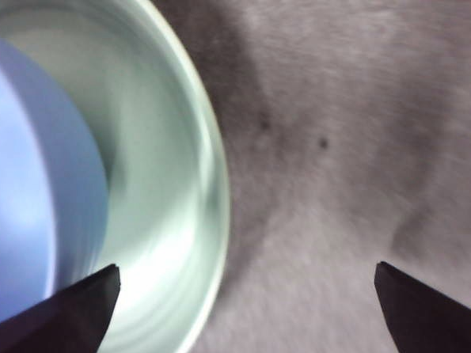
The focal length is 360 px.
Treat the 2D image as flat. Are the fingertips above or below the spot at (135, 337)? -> above
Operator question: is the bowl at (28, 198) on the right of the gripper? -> no
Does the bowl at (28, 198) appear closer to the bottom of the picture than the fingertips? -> no
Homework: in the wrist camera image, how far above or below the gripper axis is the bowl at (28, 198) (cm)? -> 2.7cm up
